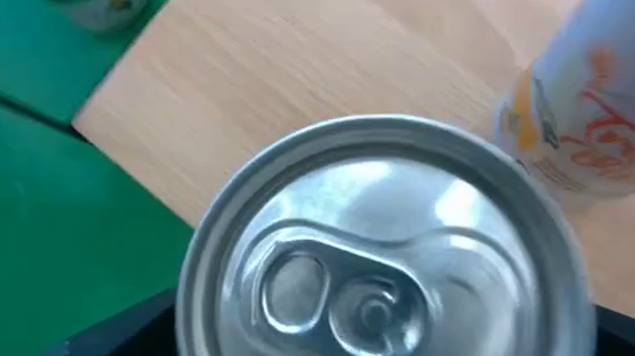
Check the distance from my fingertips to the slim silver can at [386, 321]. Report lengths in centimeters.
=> 2.8 cm
